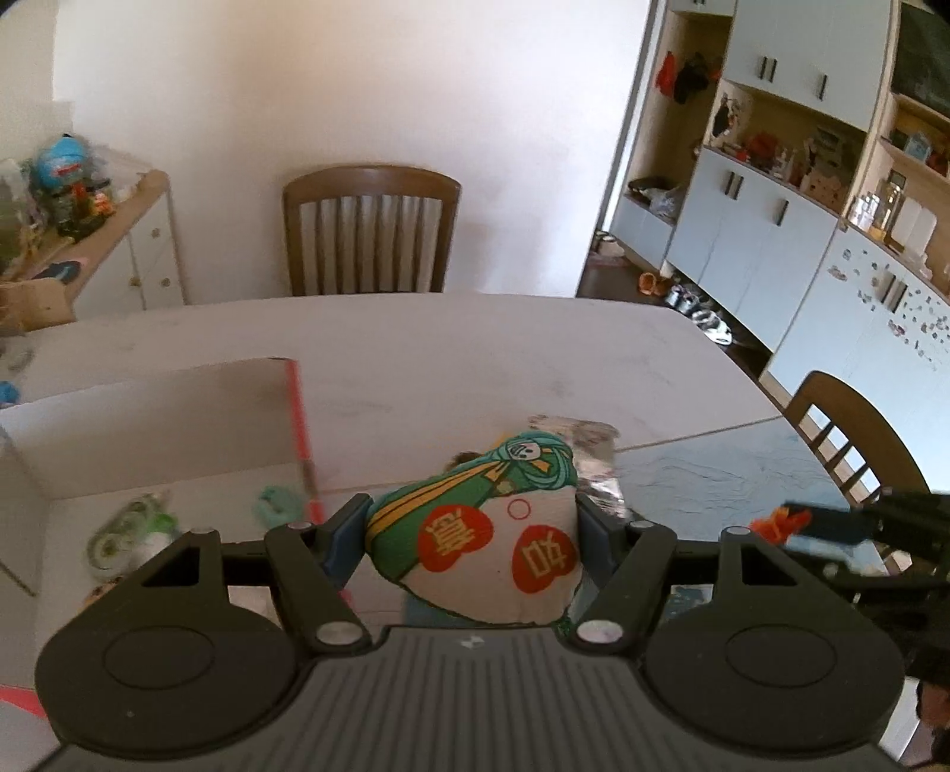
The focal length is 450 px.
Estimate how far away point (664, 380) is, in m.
0.462
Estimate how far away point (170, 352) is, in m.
0.384
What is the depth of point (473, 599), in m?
0.111
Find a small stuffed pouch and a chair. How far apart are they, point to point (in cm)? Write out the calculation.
Small stuffed pouch: at (481, 535), depth: about 11.9 cm
Chair: at (371, 229), depth: about 93.5 cm
Gap across the image: about 47.8 cm
Depth gap = 93.5 - 11.9 = 81.6 cm
Straight-line distance = sqrt(gap across the image^2 + depth gap^2) = sqrt(47.8^2 + 81.6^2) = 94.6 cm
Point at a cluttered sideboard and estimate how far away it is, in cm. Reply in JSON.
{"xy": [119, 238], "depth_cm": 49.0}
